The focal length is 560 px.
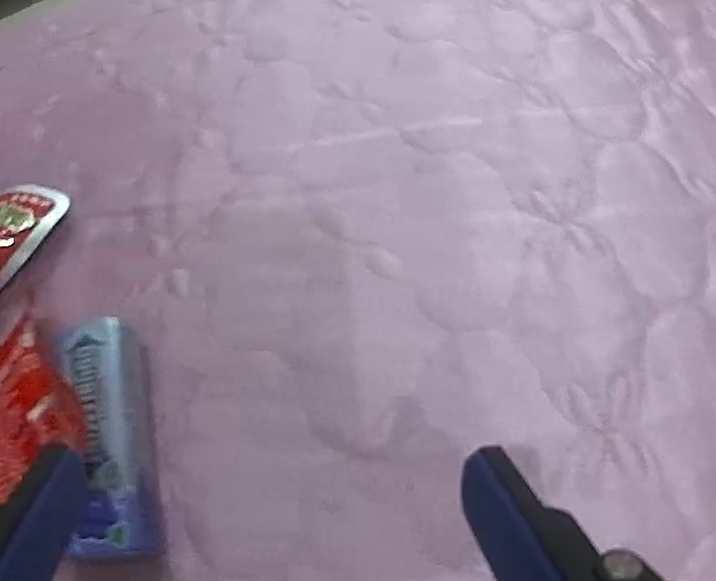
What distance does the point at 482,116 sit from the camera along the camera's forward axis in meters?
0.226

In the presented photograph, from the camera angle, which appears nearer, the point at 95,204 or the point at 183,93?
the point at 95,204

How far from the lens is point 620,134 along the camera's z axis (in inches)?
8.44

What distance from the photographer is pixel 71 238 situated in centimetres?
22.4

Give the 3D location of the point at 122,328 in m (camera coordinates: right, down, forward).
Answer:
(-0.079, 0.013, 0.177)

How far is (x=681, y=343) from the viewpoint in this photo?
6.73 inches

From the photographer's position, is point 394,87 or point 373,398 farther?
point 394,87

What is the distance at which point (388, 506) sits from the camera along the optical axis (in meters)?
0.159

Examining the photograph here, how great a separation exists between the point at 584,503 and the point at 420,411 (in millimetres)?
60

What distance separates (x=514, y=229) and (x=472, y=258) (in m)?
0.020

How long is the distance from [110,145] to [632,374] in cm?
24.7

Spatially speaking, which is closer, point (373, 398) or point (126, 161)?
point (373, 398)

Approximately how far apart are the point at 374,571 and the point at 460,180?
14.3 cm

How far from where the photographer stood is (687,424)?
0.518ft

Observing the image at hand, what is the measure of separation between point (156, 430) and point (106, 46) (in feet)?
0.801

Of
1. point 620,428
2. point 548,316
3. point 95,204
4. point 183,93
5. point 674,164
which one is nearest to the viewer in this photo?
point 620,428

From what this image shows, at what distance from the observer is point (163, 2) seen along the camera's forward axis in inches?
12.12

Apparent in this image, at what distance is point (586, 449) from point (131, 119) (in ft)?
0.815

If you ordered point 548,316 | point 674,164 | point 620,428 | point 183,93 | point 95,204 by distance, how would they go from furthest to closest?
1. point 183,93
2. point 95,204
3. point 674,164
4. point 548,316
5. point 620,428

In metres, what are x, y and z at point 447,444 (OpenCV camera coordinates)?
(0.028, 0.047, 0.166)

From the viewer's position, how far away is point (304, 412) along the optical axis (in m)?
0.176

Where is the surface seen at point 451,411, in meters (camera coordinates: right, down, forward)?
(0.030, 0.038, 0.171)

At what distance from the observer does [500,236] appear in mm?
198
